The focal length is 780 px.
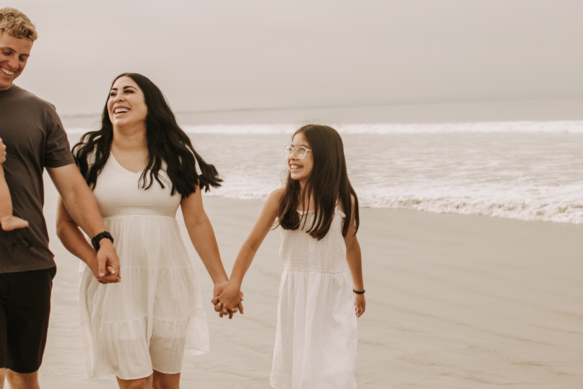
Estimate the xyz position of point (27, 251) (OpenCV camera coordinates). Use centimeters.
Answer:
(-112, 25, 344)

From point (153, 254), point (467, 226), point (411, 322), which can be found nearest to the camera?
point (153, 254)

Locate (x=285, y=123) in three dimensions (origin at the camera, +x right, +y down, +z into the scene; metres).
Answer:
(-0.48, -6.55, 74.08)

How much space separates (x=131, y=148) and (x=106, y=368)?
3.28 feet

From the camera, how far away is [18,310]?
347cm

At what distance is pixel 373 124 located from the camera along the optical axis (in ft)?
195

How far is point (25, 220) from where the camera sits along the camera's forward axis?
11.2 feet

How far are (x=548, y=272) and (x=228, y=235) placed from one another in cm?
483

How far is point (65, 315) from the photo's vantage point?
7.07m

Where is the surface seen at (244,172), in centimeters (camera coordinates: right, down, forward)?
(-126, -60, 2196)

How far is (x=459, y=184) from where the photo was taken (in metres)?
15.7

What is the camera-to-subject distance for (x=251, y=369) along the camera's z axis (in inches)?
214

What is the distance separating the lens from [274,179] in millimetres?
19018

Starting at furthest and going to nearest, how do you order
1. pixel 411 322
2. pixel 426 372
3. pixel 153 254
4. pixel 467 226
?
pixel 467 226 > pixel 411 322 > pixel 426 372 > pixel 153 254

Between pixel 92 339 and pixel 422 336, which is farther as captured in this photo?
pixel 422 336

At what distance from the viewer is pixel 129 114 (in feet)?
12.0

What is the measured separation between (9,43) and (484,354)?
3673 millimetres

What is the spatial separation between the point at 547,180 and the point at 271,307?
9748mm

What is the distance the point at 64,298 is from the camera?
7.82 metres

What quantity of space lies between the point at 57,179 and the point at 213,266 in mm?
799

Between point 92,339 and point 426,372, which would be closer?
point 92,339

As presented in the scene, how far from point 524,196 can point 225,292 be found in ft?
34.1
